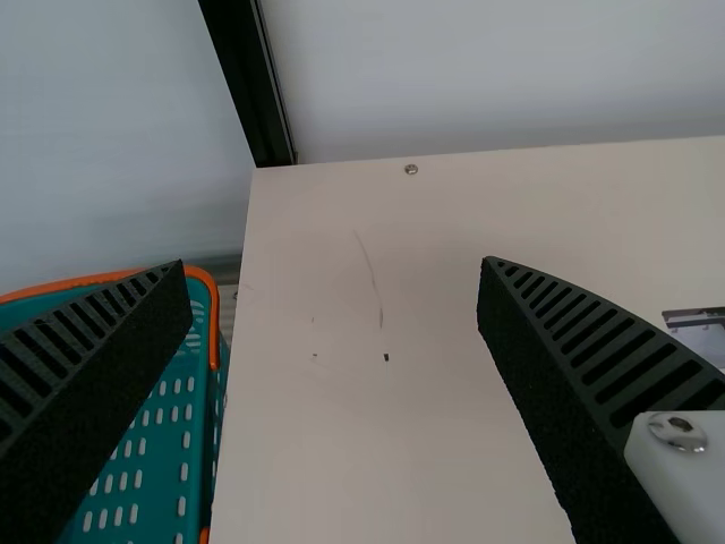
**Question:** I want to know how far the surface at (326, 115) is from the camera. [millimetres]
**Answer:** 482 millimetres.

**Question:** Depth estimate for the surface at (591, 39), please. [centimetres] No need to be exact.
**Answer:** 43 centimetres.

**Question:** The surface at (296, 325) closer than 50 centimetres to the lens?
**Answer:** Yes.

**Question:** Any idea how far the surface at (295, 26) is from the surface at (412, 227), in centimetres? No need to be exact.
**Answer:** 21 centimetres.

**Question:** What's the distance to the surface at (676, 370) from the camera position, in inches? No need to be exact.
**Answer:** 3 inches.

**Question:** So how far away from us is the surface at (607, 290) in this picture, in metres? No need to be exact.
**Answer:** 0.38 metres.

